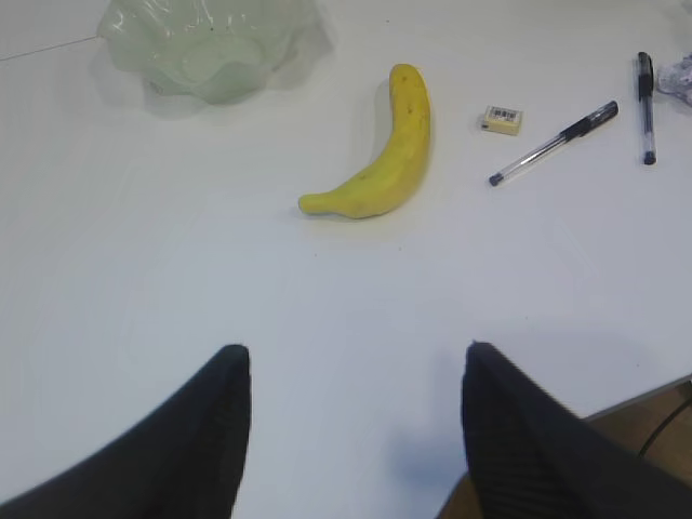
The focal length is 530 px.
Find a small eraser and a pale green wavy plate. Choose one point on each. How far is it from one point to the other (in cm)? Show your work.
Small eraser: at (503, 119), depth ≈ 47.8 cm
Pale green wavy plate: at (135, 38), depth ≈ 58.9 cm
Difference across the image ≈ 38.9 cm
Depth difference = 58.9 - 47.8 = 11.1 cm
Distance = sqrt(difference across the image^2 + depth difference^2) = sqrt(38.9^2 + 11.1^2) = 40.5 cm
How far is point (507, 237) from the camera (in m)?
0.413
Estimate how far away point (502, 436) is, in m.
0.093
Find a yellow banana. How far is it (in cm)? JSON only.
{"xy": [387, 152], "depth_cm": 42.9}
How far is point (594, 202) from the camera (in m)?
0.428
